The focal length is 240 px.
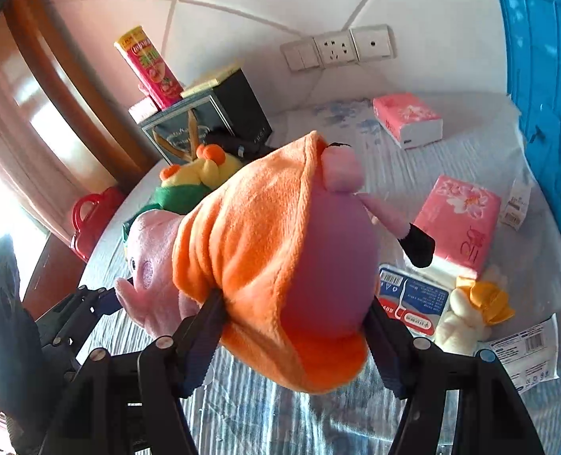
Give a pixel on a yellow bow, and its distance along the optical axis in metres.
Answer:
(490,299), 0.150 metres

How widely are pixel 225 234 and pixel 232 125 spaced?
381mm

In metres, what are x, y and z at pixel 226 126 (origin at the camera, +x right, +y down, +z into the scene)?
(-0.103, -0.190, 0.427)

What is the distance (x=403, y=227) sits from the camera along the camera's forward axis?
0.404 feet

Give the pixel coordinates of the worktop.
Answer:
[470,150]

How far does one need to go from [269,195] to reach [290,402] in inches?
8.51

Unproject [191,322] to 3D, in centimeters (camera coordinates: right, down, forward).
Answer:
(-3.6, 3.8, 8.8)

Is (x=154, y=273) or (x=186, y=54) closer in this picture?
(x=154, y=273)

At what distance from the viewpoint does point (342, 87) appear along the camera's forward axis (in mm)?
488

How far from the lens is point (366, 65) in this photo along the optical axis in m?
0.425

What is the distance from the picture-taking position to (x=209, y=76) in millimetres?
408

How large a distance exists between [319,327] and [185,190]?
1.169 ft

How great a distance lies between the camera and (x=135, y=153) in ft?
2.374

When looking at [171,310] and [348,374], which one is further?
[171,310]

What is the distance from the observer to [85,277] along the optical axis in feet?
1.755

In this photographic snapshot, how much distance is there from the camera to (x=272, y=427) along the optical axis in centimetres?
18.7

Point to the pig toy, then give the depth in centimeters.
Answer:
(276, 249), 8.6 centimeters

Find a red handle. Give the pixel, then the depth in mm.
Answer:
(90, 214), 676 mm

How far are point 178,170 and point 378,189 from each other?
0.333 m

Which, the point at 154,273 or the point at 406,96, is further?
the point at 406,96

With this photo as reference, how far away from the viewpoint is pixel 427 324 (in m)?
0.171
